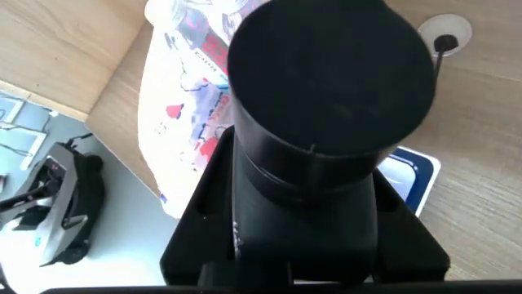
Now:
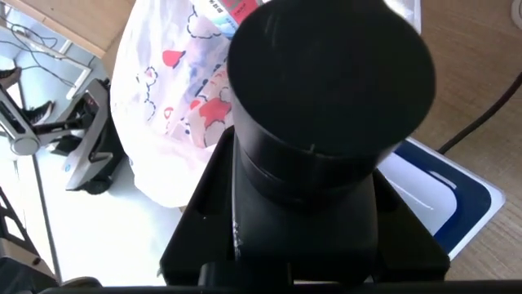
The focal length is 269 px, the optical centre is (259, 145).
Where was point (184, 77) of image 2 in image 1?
[187, 124]
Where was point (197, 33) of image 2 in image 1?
[189, 87]
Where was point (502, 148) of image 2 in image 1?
[434, 134]
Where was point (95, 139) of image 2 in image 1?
[66, 203]
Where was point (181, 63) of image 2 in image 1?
[182, 114]
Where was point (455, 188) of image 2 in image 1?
[412, 164]
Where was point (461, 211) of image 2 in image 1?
[418, 179]
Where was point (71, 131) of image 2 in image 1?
[37, 202]
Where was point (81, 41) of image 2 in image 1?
[67, 109]
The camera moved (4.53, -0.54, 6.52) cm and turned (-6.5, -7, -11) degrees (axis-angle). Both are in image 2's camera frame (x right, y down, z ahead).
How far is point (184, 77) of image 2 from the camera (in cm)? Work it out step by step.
Match in image 1: (187, 124)
Lens distortion: small
Without the rotation = (187, 124) rotated by (6.5, 7, 11) degrees = (228, 84)
Disparity in x = 228 − 184 = 44 px
Pixels from centre = 228 − 259 = -31 px
Depth = (focal length × move right − pixels from centre × move ahead) / disparity = (269 × 4.53 − (-31) × 6.52) / 44 = (1218.57 − (-202.12)) / 44 = 1420.69 / 44 = 32.3 cm
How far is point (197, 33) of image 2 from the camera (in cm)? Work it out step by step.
Match in image 1: (189, 87)
Lens distortion: small
Without the rotation = (189, 87) rotated by (6.5, 7, 11) degrees = (237, 46)
Disparity in x = 237 − 197 = 40 px
Pixels from centre = 237 − 259 = -22 px
Depth = (focal length × move right − pixels from centre × move ahead) / disparity = (269 × 4.53 − (-22) × 6.52) / 40 = (1218.57 − (-143.44)) / 40 = 1362.01 / 40 = 34.1 cm
